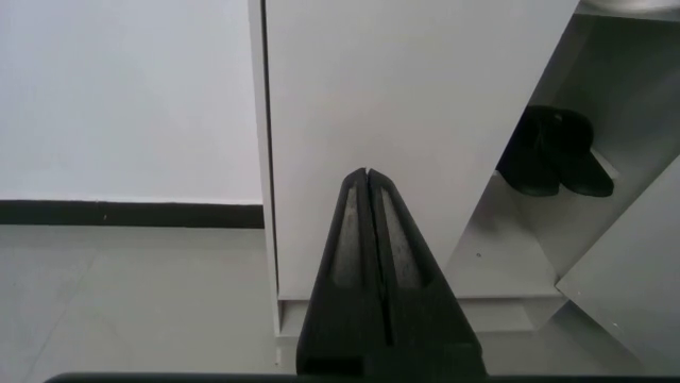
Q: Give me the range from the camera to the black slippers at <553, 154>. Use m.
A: It's about 0.339 meters away.
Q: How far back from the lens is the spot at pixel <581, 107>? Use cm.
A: Roughly 39.6 centimeters.
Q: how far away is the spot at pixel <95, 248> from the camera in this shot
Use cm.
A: The camera is 50.9 centimeters from the spot at pixel <95, 248>.
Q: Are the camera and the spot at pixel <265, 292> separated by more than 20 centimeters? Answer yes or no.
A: yes
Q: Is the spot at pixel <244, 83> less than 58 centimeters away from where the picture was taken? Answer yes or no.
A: yes
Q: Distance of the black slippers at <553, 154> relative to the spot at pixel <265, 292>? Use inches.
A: Just about 15.2 inches.
